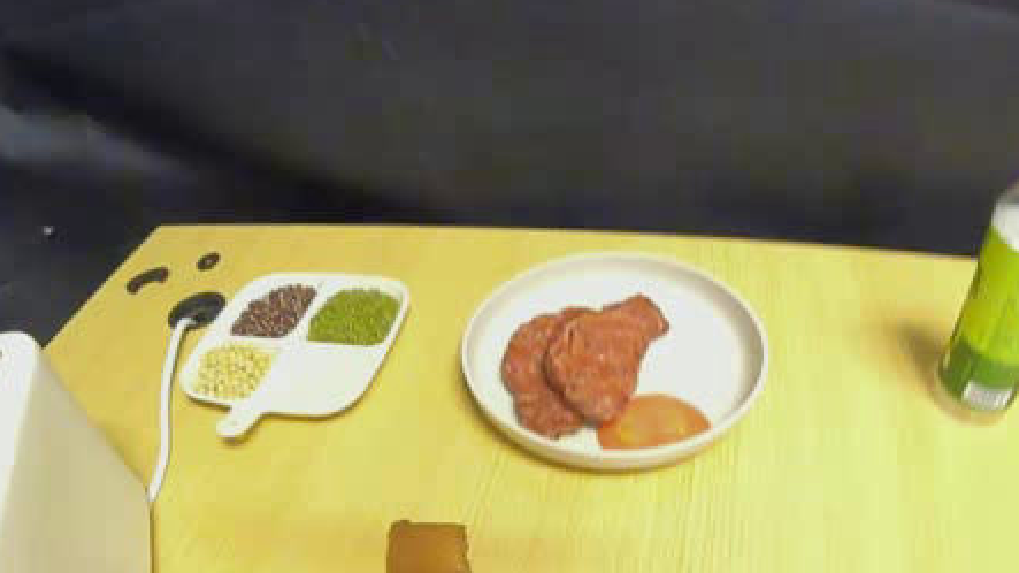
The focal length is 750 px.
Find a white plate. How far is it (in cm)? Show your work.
Pixel: (709, 350)
Edge pixels: (461, 362), (767, 362)
Size in pixels = 767 - 461 = 306 px
Real size ~ 20.5 cm
Depth = focal length * real size / size in pixels = 750 * 20.5 / 306 = 50.2 cm
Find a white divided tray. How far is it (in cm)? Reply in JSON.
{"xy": [320, 373], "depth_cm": 52.4}
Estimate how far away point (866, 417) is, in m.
0.427
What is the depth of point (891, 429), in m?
0.415
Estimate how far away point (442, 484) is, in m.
0.451
